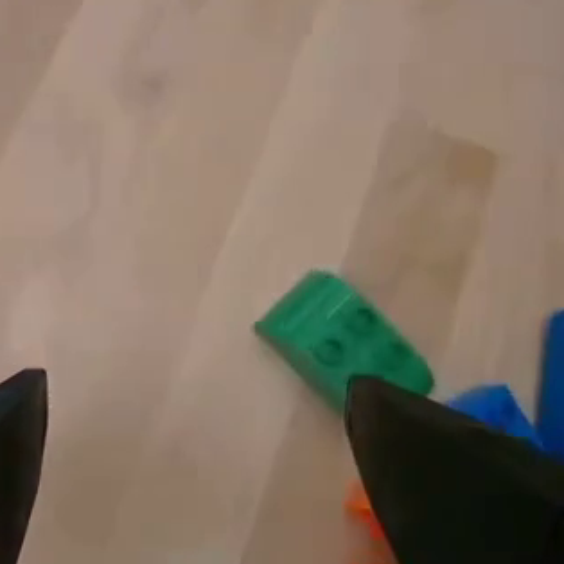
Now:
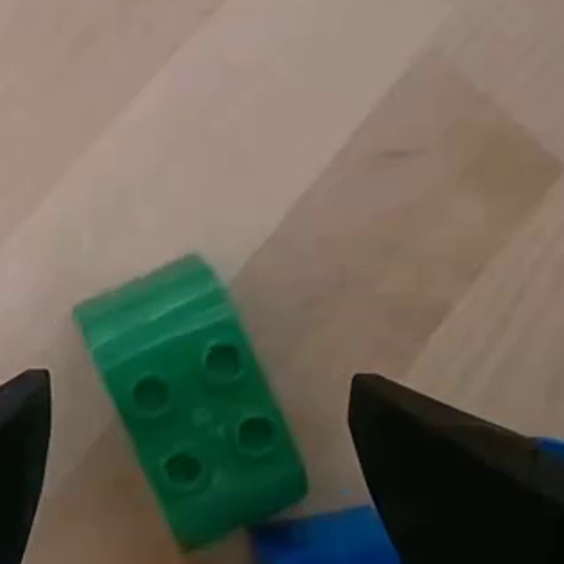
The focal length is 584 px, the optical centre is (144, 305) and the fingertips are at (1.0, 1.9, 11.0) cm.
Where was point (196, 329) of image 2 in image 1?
[338, 307]
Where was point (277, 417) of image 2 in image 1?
[404, 339]
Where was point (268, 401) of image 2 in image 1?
[395, 332]
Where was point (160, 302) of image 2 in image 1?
[311, 299]
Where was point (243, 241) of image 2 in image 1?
[335, 254]
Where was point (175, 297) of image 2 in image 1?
[317, 293]
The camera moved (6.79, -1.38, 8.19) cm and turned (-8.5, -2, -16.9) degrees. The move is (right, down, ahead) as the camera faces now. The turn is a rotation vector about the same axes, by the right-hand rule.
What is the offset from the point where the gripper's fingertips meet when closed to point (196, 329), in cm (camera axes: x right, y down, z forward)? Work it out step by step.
Match in image 1: (338, 307)
Lens distortion: small
Without the rotation = (338, 307) rotated by (8.5, 2, 16.9) degrees = (365, 281)
Disparity in x = 365 − 196 = 169 px
Pixels from centre = 365 − 144 = 221 px
Depth = (focal length × move right − pixels from centre × move ahead) ÷ disparity = (584 × 6.79 − 221 × 8.19) ÷ 169 = (3965.36 − 1809.99) ÷ 169 = 2155.37 ÷ 169 = 12.8 cm
Right of the camera = (x − centre x) × depth ÷ focal length = (196 − 144) × 12.8 ÷ 584 = 1.1 cm
Down from the camera = (y − centre y) × depth ÷ focal length = (329 − 305) × 12.8 ÷ 584 = 0.5 cm
Offset = (right, down, depth) − fingertips = (1.1, 0.5, 12.8) − (1.0, 1.9, 11.0) = (0.1, -1.4, 1.8) cm
Would the fingertips close on that exact spot? no
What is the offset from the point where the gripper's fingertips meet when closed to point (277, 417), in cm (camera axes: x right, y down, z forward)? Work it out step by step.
Match in image 1: (404, 339)
Lens distortion: small
Without the rotation = (404, 339) rotated by (8.5, 2, 16.9) degrees = (418, 331)
Disparity in x = 418 − 277 = 141 px
Pixels from centre = 418 − 144 = 274 px
Depth = (focal length × move right − pixels from centre × move ahead) ÷ disparity = (584 × 6.79 − 274 × 8.19) ÷ 141 = (3965.36 − 2244.06) ÷ 141 = 1721.3 ÷ 141 = 12.2 cm
Right of the camera = (x − centre x) × depth ÷ focal length = (277 − 144) × 12.2 ÷ 584 = 2.8 cm
Down from the camera = (y − centre y) × depth ÷ focal length = (417 − 305) × 12.2 ÷ 584 = 2.3 cm
Offset = (right, down, depth) − fingertips = (2.8, 2.3, 12.2) − (1.0, 1.9, 11.0) = (1.8, 0.4, 1.2) cm
Would the fingertips close on that exact spot? maybe
